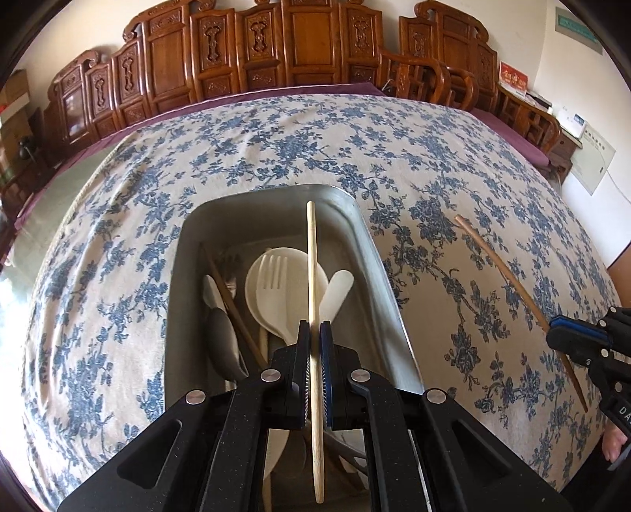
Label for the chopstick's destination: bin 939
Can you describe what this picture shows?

A black gripper holds a pale chopstick over a metal tray of utensils on a table with a blue and white floral cloth, with carved wooden seating behind it.

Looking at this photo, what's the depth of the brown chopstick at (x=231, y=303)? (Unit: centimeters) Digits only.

15.6

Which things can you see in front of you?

I can see a metal tray of utensils, chopsticks, a floral tablecloth, carved wooden seats and black gripper jaws.

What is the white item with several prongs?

A white fork

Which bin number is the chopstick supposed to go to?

The chopstick should go to bin 939.

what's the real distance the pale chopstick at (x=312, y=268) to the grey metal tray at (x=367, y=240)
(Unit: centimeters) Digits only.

3.8

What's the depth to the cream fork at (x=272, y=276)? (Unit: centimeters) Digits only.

15.8

